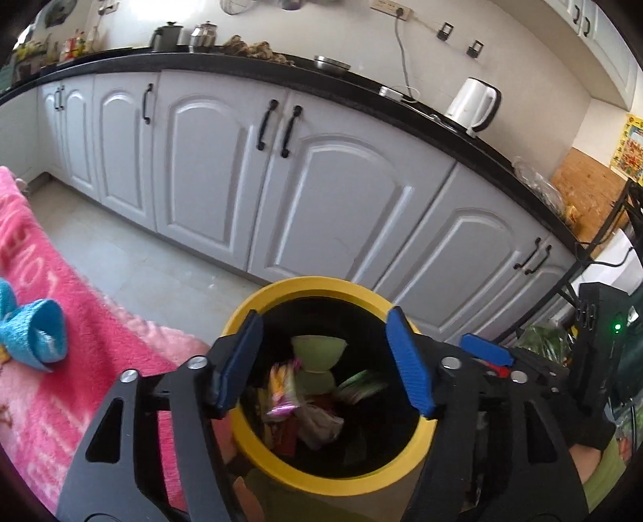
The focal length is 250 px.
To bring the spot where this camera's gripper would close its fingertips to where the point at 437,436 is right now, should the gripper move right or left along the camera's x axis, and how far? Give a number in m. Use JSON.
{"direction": "right", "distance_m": 0.032}

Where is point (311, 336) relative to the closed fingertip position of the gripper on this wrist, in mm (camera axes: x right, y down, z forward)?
(-15, 91, 239)

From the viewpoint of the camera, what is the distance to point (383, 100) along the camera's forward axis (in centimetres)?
40.3

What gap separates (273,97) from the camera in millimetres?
449

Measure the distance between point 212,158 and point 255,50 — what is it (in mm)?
505

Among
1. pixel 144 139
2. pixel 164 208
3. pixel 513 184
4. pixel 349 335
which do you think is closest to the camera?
pixel 349 335

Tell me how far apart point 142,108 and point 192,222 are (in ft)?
1.366

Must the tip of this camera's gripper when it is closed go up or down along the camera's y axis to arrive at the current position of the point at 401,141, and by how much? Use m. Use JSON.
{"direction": "up", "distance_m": 0.273}

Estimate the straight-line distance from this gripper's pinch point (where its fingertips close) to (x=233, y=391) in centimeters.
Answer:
6.6

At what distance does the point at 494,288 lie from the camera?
2.106 ft

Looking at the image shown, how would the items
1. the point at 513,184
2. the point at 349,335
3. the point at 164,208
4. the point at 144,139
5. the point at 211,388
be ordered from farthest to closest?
the point at 164,208 > the point at 144,139 > the point at 513,184 > the point at 349,335 > the point at 211,388

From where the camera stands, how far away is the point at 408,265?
0.658 metres

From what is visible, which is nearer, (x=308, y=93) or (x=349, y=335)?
(x=349, y=335)

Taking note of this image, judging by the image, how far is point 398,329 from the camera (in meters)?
0.108

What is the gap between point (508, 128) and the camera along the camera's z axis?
0.757m

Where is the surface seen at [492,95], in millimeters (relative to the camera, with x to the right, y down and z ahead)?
(577, -541, 550)

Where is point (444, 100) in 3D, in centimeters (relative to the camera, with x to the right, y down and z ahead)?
(50.7, -63.9, 78.0)

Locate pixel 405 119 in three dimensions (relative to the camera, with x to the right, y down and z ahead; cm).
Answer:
(16.7, -27.0, 41.9)

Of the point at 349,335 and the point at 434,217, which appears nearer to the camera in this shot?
the point at 349,335

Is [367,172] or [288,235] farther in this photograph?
[288,235]

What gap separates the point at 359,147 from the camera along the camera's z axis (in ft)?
1.607

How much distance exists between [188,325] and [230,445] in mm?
671

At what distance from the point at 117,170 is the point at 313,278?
87.9cm

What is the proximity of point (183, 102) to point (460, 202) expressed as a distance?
0.734 m

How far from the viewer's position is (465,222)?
53.9 centimetres

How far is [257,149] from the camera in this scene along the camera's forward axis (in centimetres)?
53.4

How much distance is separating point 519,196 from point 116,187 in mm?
1305
